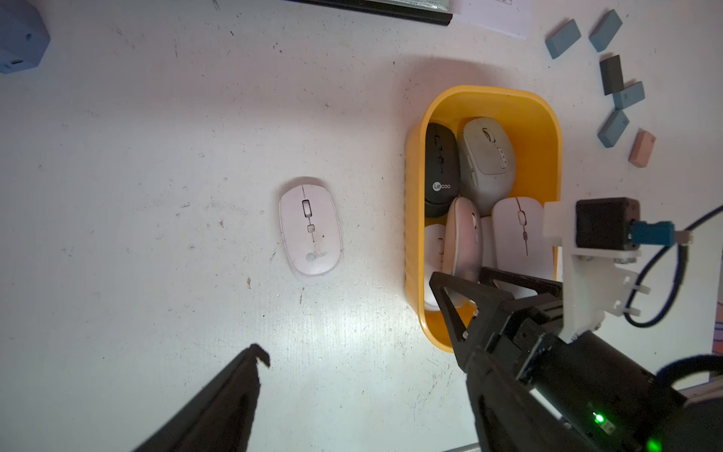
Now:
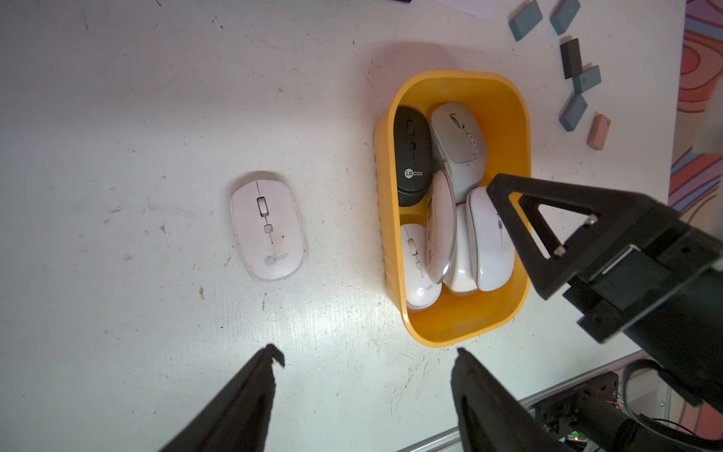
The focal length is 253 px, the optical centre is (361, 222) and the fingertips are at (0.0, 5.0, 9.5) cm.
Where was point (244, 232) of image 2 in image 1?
[290, 231]
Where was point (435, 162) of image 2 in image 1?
[461, 177]
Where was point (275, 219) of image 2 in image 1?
[317, 220]
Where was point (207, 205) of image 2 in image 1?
[259, 205]
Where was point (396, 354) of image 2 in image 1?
[421, 359]
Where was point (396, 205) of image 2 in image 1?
[422, 215]
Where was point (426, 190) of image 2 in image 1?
[451, 204]
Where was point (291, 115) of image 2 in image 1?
[335, 127]
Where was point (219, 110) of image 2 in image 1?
[274, 122]
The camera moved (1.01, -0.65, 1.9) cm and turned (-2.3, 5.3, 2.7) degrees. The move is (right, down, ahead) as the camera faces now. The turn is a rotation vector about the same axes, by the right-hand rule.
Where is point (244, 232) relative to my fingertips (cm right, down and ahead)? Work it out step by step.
In image 1: (290, 231)
Lens distortion: small
Corrected for the turn = (290, 231) rotated by (2.3, -5.3, -2.7) degrees = (264, 225)
Shift in x = 264 - 244 = 20 px
Pixels from centre = 264 - 361 = -97 px
Depth = (focal length · move right - pixels from centre · move ahead) / shift = (253 · 1.01 - (-97) · 1.9) / 20 = (255.53 - (-184.3)) / 20 = 439.83 / 20 = 22.0 cm
Right of the camera = (x - centre x) · depth / focal length = (244 - 361) · 22.0 / 253 = -10.2 cm
Down from the camera = (y - centre y) · depth / focal length = (232 - 222) · 22.0 / 253 = 0.9 cm
Offset = (right, down, depth) - fingertips = (-10.2, 0.9, 22.0) - (0.0, 5.0, 9.5) = (-10.2, -4.1, 12.5) cm
Is that point where the fingertips would close? no
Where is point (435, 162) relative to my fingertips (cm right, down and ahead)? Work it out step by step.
In image 1: (461, 177)
Lens distortion: small
Corrected for the turn = (461, 177) rotated by (2.3, -5.3, -2.7) degrees = (433, 164)
Shift in x = 433 - 435 = -2 px, too small to triangulate
Depth by eye ≈ 28.0 cm
Right of the camera ≈ 8.1 cm
Down from the camera ≈ -6.2 cm
Offset = (right, down, depth) - fingertips = (8.1, -6.2, 28.0) - (0.0, 5.0, 9.5) = (8.1, -11.2, 18.5) cm
Is that point where the fingertips would close? no
